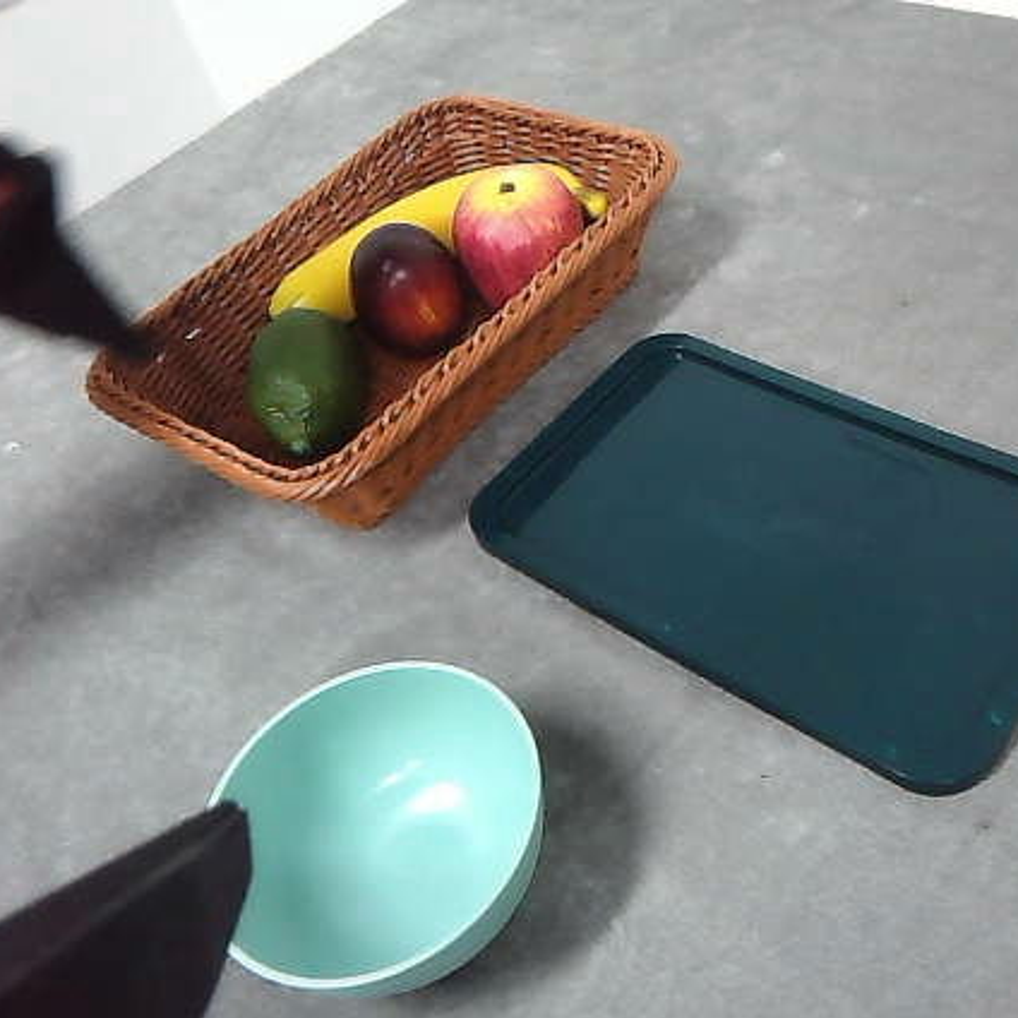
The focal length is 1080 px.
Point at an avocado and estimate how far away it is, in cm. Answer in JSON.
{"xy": [308, 375], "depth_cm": 50.9}
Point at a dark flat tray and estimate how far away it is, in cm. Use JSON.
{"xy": [807, 541], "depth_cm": 47.4}
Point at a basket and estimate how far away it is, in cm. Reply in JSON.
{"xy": [582, 267], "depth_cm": 53.2}
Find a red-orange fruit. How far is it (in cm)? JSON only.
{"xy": [512, 229], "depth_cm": 54.6}
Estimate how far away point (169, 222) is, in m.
0.75
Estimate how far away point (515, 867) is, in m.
0.35
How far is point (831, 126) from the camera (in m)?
0.68
